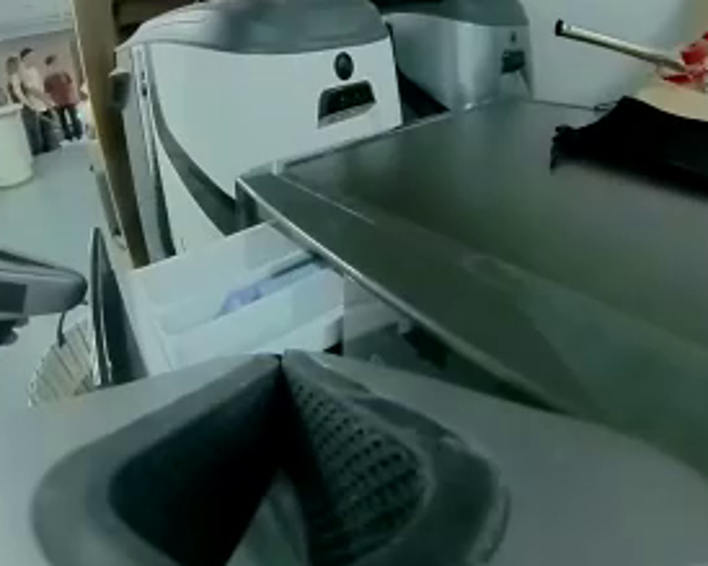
> does the spot at [68, 208] sit further than 40 inches away from the lens
yes
> How much distance separates the camera from the spot at [448, 213] (inches)? Digits only.
11
> In this picture, how far from the camera is the spot at [83, 197] (inches)? Digits only.
103
> Where along the depth axis is the spot at [184, 215], counting from the camera (inches)? Digits only.
30
